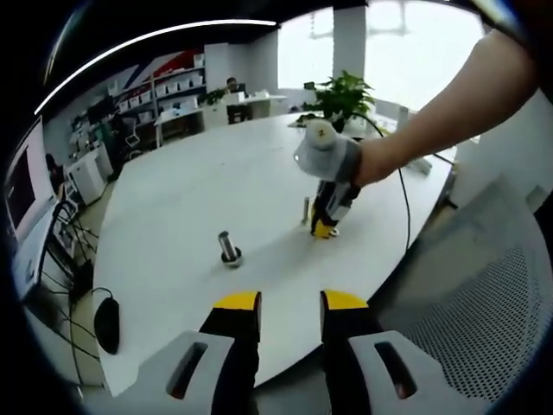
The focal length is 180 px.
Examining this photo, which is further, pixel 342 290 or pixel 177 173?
pixel 177 173

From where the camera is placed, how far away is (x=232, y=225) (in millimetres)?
364

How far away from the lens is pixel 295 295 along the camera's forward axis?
9.90 inches

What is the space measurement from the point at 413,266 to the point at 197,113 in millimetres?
3404

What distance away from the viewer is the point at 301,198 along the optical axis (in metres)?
0.432

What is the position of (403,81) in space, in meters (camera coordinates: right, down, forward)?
(1.487, -1.662, 1.542)

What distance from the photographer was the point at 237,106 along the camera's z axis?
3.213 m

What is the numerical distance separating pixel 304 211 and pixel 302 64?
359.6cm

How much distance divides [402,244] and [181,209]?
0.510m

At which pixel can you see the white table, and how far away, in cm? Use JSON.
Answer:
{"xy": [173, 207], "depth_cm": 41.1}

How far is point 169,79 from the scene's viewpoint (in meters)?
2.875

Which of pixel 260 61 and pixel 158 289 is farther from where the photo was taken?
pixel 260 61

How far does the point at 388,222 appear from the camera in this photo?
1.193 feet

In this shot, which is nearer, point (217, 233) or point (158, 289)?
point (158, 289)

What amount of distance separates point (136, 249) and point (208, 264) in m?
0.199

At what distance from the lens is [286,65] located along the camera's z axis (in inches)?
114.11

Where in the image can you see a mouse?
[106, 325]

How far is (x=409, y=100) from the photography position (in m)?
1.622

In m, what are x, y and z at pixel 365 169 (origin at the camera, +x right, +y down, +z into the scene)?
(0.107, -0.057, 0.231)
